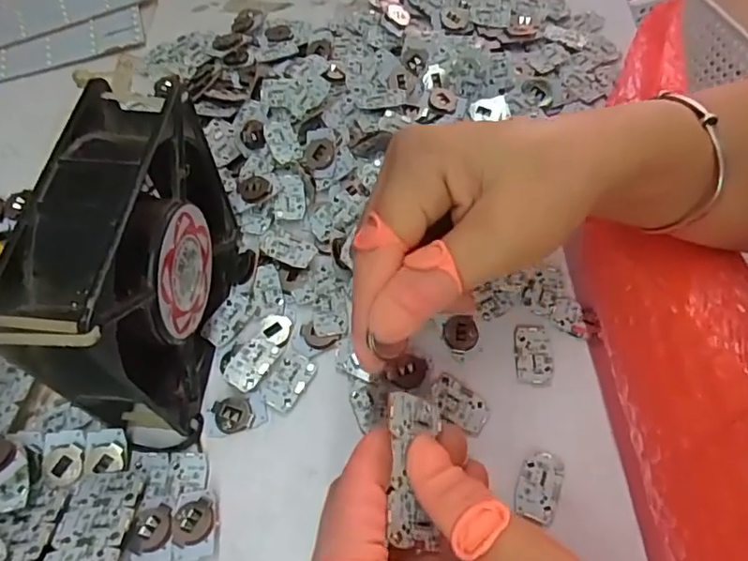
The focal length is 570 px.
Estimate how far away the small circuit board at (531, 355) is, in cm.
28.7
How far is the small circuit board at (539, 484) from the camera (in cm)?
25.7
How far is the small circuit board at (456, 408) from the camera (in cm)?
27.7
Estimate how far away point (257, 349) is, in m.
0.289
